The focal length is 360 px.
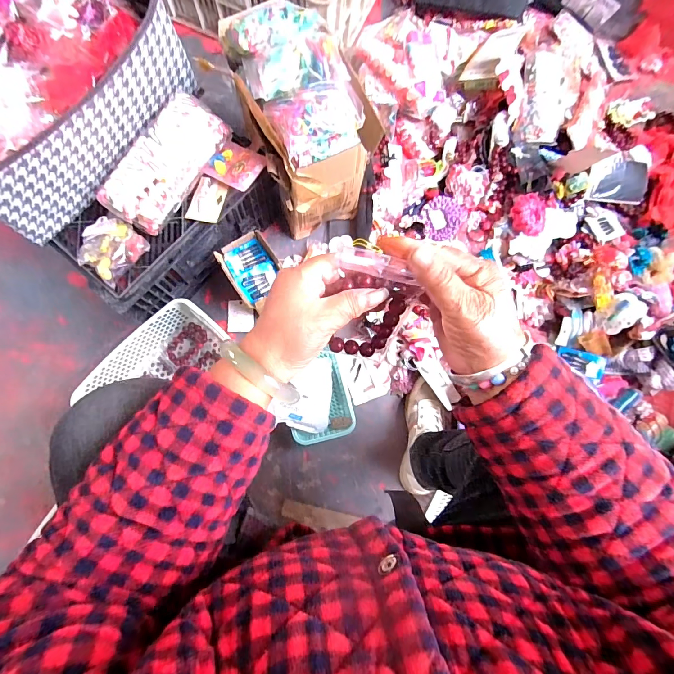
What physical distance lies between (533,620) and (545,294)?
76.6 centimetres

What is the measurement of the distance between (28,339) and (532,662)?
37.69 inches

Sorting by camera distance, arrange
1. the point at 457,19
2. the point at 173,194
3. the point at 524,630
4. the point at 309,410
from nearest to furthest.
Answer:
the point at 524,630
the point at 173,194
the point at 309,410
the point at 457,19

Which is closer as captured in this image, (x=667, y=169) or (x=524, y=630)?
(x=524, y=630)

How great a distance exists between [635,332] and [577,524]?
67.8 cm

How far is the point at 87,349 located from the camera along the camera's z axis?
73.2 cm

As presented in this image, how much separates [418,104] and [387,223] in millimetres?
278

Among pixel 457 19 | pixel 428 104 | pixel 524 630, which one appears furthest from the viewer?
pixel 457 19

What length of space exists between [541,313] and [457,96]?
0.553 m

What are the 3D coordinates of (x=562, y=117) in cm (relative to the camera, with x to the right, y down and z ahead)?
(51.1, -49.8, 84.2)

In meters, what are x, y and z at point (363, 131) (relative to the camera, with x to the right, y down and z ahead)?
(0.043, -0.351, 0.617)

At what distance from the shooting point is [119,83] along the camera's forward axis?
0.492m

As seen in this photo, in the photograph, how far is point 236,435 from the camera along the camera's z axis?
9.76 inches

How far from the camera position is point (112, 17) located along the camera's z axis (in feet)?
1.648

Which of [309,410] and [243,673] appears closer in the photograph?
[243,673]

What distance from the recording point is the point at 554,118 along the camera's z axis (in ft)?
2.756

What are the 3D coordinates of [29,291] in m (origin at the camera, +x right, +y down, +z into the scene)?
(-0.678, -0.100, 0.757)

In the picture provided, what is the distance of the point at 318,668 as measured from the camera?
6.24 inches

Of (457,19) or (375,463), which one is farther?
(457,19)

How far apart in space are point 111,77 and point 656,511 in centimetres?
73.2

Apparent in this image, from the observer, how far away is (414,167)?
86.8 cm

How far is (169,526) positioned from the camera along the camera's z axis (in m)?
0.233

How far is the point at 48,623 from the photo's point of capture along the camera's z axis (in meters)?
0.185
